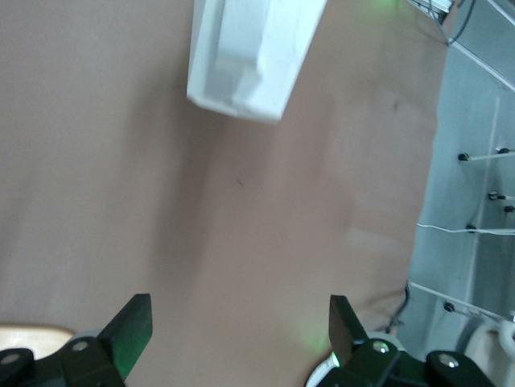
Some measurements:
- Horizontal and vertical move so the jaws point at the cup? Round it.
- right by 0 inches, then up by 5 inches
